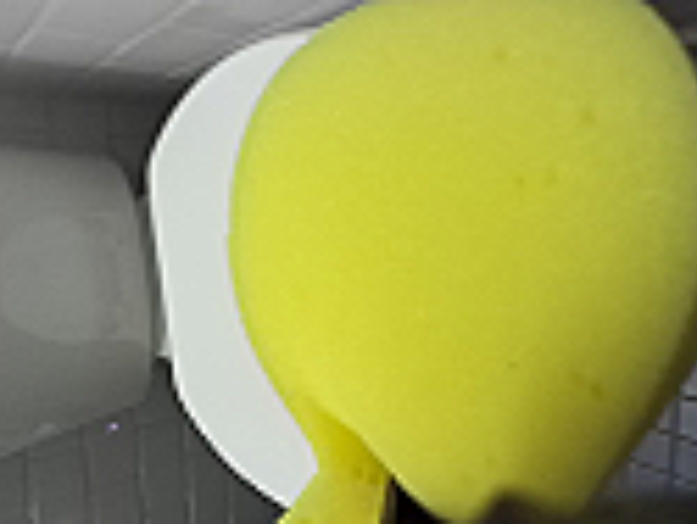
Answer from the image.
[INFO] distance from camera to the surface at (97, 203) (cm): 60.5
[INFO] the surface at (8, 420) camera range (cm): 54.6
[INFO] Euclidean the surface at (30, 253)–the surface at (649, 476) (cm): 79.1
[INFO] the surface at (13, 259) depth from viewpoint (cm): 53.9
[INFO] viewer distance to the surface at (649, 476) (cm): 60.4
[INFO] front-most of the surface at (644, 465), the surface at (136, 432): surface at (644, 465)
